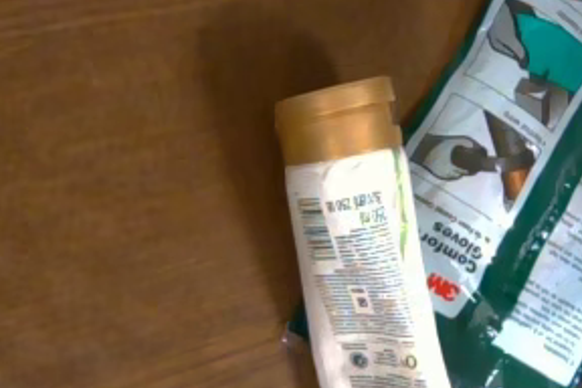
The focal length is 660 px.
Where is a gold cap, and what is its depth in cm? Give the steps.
Pixel: (334, 122)
Edge pixels: (279, 133), (390, 111)
Apparent size = √((390 - 279)² + (133 - 111)²) = 113 px
Actual size ≈ 4.2 cm
Depth = focal length · actual size / apparent size = 660 · 4.2 / 113 = 24.5 cm
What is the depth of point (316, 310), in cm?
26.6
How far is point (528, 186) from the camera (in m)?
0.29
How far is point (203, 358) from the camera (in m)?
0.29
